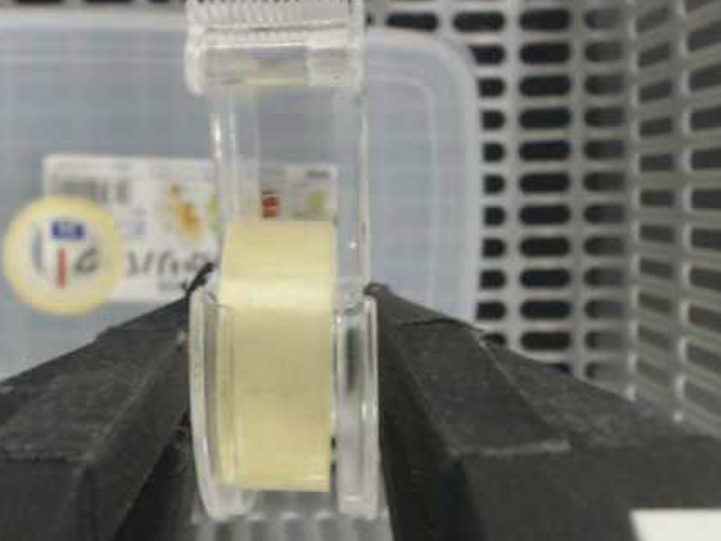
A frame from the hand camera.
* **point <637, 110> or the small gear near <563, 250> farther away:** no small gear in view
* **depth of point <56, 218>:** 15 in
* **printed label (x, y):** <129, 244>
